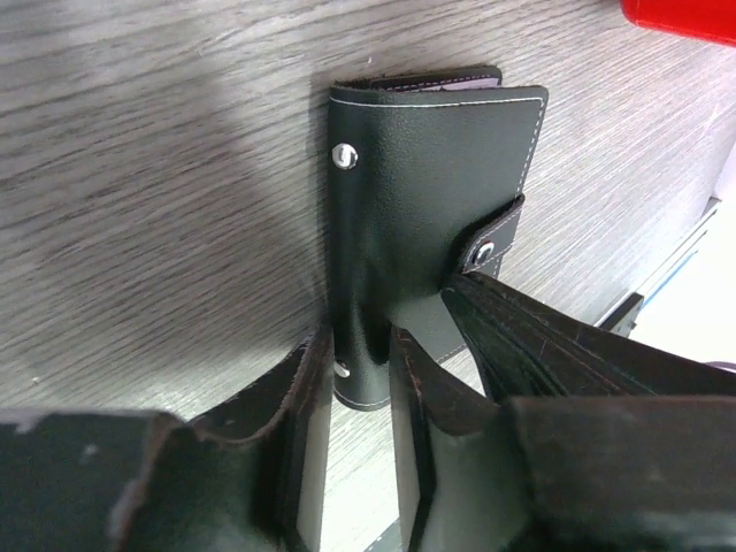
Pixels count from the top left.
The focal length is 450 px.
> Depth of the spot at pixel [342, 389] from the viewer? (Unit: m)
0.163 m
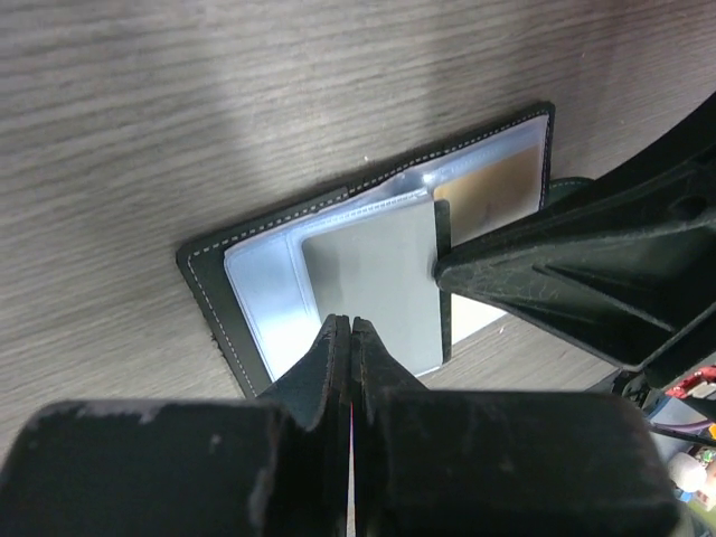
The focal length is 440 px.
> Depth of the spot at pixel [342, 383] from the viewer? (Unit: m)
0.088 m
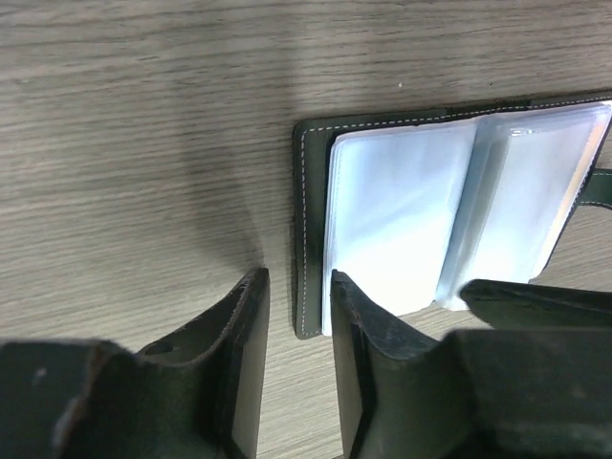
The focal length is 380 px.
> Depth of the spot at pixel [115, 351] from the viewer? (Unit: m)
0.034 m
